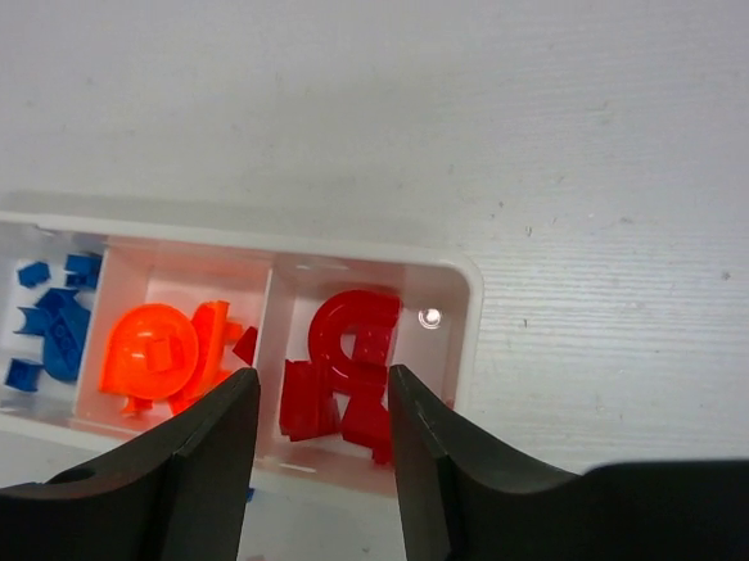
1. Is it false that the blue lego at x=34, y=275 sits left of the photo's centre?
no
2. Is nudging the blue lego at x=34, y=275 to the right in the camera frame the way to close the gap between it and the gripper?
yes
